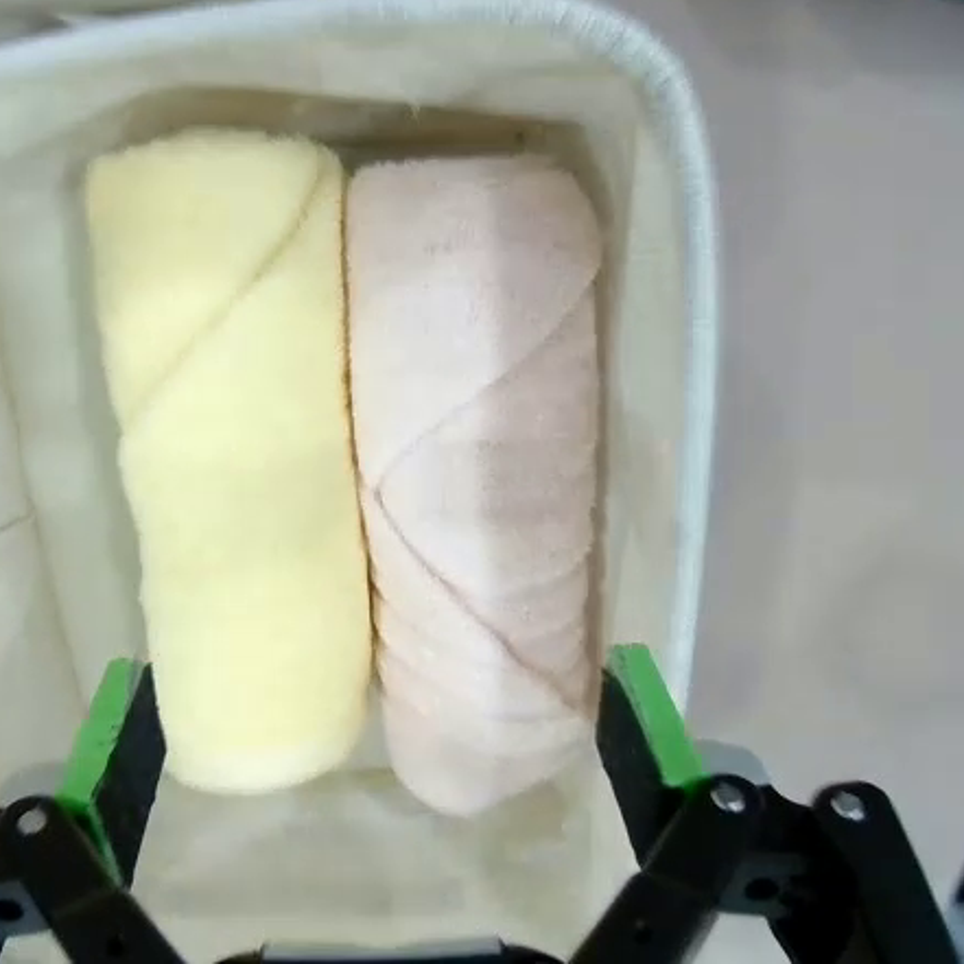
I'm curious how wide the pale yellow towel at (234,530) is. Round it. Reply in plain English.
The real width of the pale yellow towel at (234,530) is roughly 7 cm.
